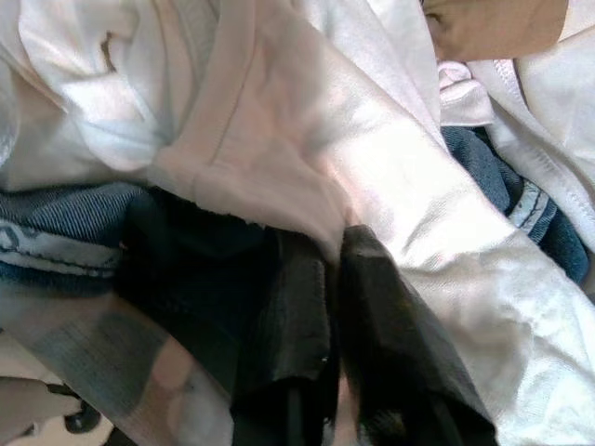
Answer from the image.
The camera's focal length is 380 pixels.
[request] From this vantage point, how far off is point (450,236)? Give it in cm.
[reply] 10.8
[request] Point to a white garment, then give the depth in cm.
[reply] (279,158), 9.5 cm
